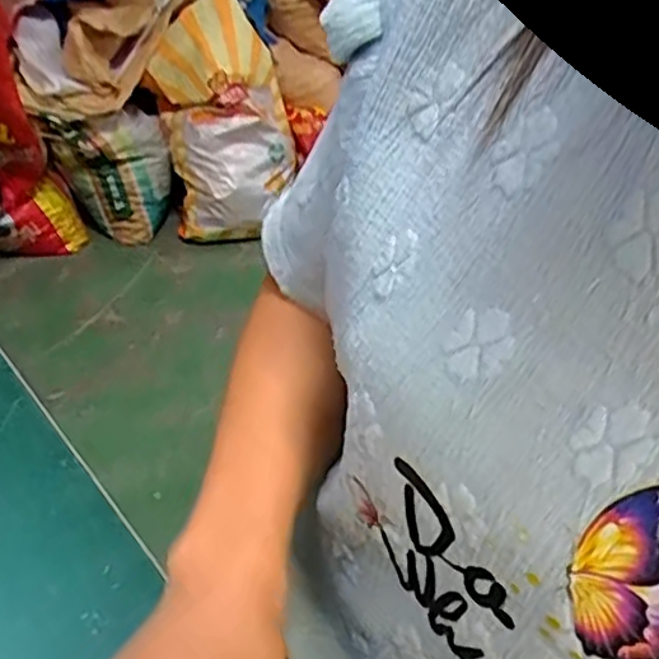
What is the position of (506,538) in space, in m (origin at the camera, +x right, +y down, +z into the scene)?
(0.054, 0.064, 0.220)

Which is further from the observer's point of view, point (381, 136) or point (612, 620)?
point (381, 136)

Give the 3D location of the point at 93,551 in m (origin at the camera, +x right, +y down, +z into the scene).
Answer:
(-0.117, 0.110, 0.349)

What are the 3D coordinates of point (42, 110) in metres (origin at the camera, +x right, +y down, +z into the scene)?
(-0.679, -0.518, 1.709)

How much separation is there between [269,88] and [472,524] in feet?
5.774

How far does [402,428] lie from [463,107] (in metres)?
0.109

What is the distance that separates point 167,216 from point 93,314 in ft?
1.323

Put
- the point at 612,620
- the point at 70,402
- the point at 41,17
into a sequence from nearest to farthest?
the point at 612,620
the point at 70,402
the point at 41,17

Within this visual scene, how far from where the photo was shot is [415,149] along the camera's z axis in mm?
260

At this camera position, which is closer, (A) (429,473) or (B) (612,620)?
(B) (612,620)

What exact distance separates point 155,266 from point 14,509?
4.990 ft

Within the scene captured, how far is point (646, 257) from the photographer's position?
0.200 meters

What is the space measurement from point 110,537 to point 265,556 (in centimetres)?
11.8

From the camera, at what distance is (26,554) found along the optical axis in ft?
1.136

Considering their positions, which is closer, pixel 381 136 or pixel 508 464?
pixel 508 464

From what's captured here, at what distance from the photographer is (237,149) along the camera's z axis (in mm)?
1826

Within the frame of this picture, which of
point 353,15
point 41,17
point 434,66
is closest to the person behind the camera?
point 434,66

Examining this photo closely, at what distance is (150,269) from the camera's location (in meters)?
1.832

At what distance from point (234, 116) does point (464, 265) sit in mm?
1667

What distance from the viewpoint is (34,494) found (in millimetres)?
376

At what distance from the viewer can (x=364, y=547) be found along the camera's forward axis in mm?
305

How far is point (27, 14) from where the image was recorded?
5.385 ft

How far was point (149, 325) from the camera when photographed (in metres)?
1.664
